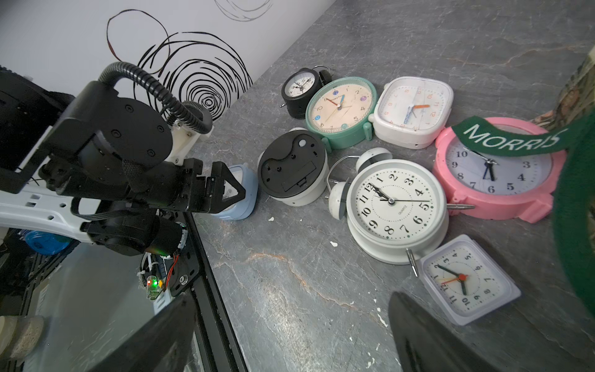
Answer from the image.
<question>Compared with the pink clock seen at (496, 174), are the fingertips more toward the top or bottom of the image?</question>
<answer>bottom</answer>
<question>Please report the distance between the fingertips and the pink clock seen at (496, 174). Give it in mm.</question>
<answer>approx. 268 mm</answer>
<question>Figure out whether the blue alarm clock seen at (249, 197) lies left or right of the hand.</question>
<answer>left</answer>
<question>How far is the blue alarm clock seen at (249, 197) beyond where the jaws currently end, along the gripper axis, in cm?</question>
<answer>approx. 24.9 cm</answer>
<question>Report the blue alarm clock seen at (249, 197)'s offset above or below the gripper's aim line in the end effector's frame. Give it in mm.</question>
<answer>down: 90 mm</answer>
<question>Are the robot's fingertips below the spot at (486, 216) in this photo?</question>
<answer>yes</answer>
